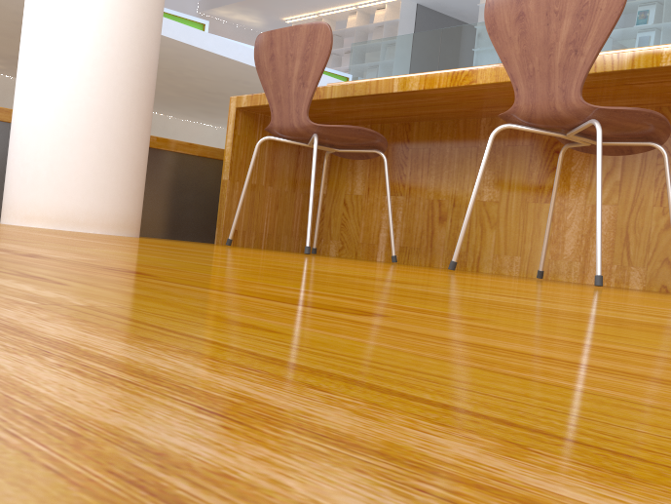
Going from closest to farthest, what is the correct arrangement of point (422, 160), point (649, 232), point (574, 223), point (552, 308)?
point (552, 308) < point (649, 232) < point (574, 223) < point (422, 160)

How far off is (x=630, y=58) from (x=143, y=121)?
4.94ft

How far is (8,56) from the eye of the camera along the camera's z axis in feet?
41.3

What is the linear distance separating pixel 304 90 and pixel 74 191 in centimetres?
76

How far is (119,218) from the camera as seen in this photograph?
2.73m

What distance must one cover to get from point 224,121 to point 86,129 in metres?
13.1

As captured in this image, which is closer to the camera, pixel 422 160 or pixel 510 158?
pixel 510 158

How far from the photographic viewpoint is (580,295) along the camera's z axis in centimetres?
91

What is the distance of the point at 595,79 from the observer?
2.29m

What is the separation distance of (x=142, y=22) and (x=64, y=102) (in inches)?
14.1

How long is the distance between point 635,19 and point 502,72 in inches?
300

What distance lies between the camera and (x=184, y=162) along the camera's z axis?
363cm

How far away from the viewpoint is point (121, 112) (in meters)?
2.70

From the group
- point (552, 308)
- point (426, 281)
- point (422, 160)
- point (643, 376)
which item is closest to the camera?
point (643, 376)

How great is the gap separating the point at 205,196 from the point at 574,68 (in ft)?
6.94

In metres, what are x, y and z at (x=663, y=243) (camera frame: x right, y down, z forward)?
(0.97, -0.03, 2.52)

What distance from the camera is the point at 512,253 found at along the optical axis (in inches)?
116

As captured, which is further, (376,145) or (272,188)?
(272,188)

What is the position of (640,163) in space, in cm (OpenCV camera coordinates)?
(93, -27, 260)

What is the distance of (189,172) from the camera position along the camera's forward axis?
12.0 feet

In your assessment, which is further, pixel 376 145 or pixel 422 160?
pixel 422 160

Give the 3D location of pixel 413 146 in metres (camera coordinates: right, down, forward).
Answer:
(0.30, -0.41, 3.33)

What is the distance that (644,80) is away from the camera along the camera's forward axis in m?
2.24
